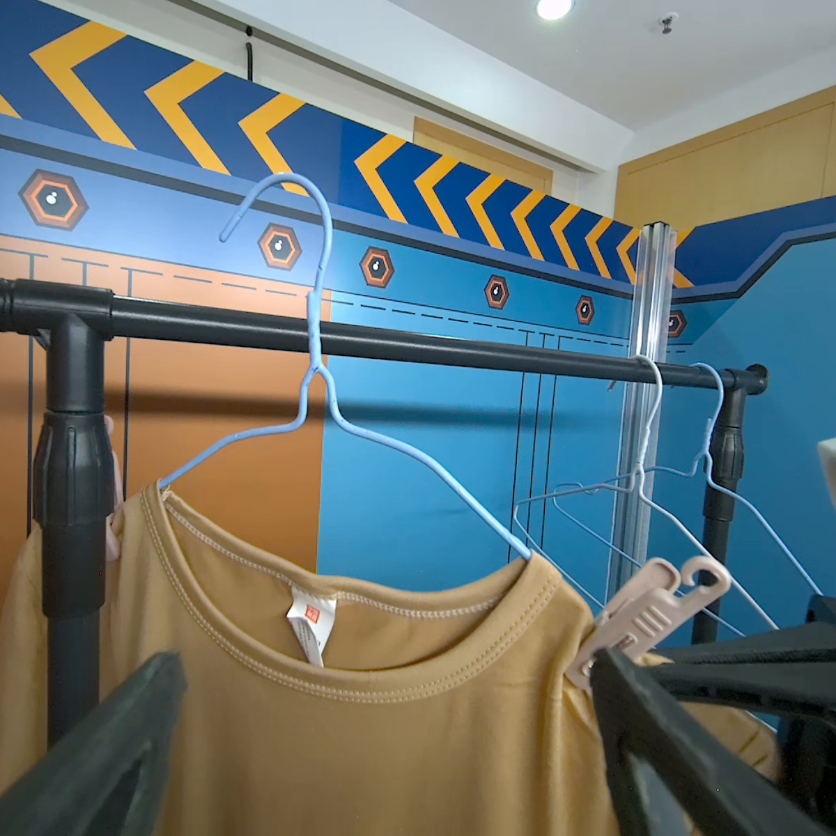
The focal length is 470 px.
- If this image were spun half a turn, would the gripper appear left of the pink plastic clothespin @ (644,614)?
- No
- To push the pink plastic clothespin off the farther of the photo's left and right edges, which side of it do I poke, right or left?
- Right
